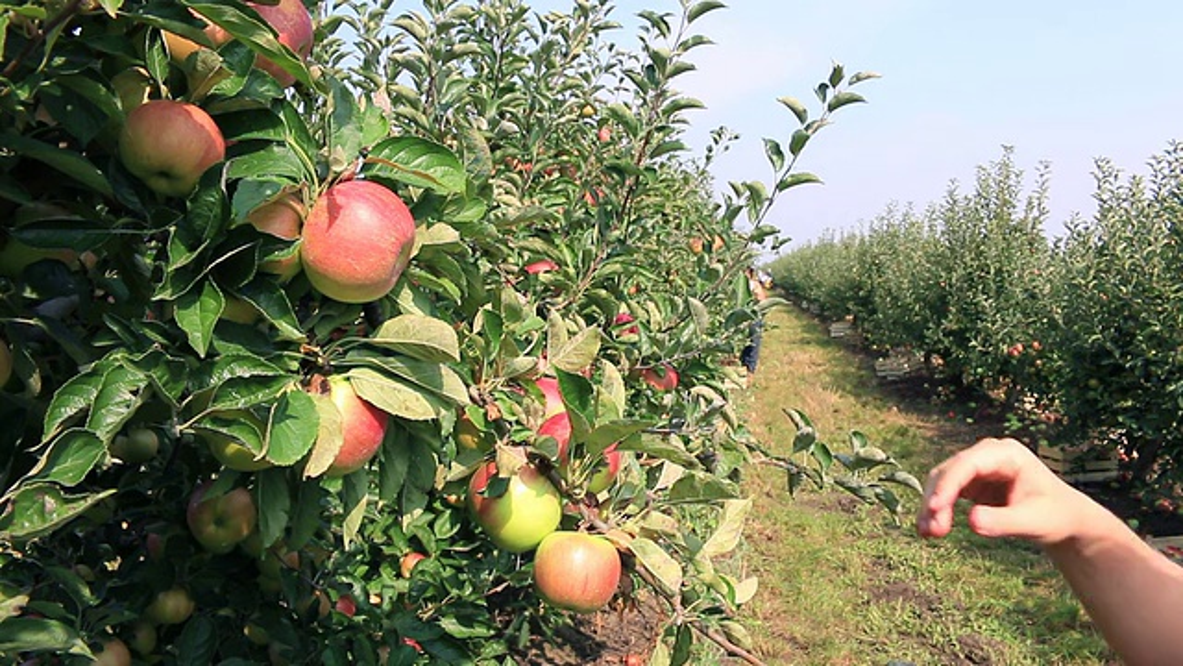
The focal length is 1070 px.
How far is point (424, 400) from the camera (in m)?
0.699
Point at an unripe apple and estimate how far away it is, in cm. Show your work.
Location: (357, 241)
Opposite edges: (337, 298), (378, 184)
Span in pixels = sqrt((378 - 337)**2 + (298 - 184)**2) = 121 px
Real span ~ 7.7 cm
Distance = focal length * real span / span in pixels = 1070 * 7.7 / 121 = 68.1 cm
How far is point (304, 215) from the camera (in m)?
0.687
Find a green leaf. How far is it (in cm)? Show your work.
Location: (424, 376)
Opposite edges: (352, 357), (466, 391)
Span in pixels = sqrt((466 - 352)**2 + (391 - 357)**2) = 119 px
Real span ~ 7.8 cm
Distance = focal length * real span / span in pixels = 1070 * 7.8 / 119 = 70.1 cm
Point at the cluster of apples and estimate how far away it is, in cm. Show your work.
Location: (542, 517)
Opposite edges: (536, 380), (579, 611)
Span in pixels = sqrt((579 - 536)**2 + (611 - 380)**2) = 235 px
Real span ~ 18.3 cm
Distance = focal length * real span / span in pixels = 1070 * 18.3 / 235 = 83.3 cm
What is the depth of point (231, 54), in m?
0.636
